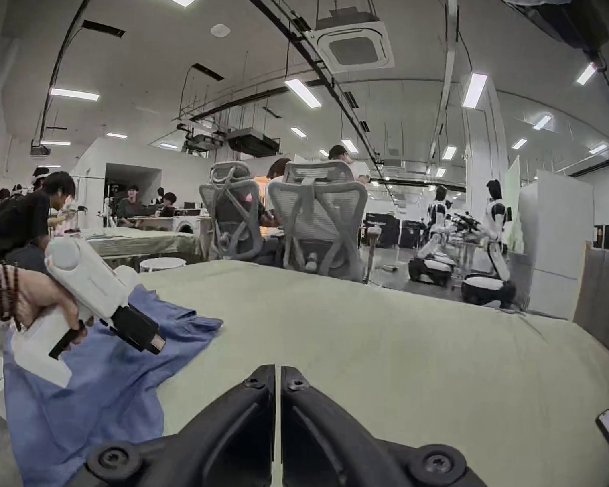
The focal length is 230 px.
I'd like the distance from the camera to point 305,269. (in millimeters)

1188 mm

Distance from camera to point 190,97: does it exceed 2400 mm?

Yes

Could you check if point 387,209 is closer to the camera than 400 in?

Yes

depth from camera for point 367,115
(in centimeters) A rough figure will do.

676 cm

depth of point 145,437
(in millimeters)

143 mm

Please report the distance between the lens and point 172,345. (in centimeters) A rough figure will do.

33 cm

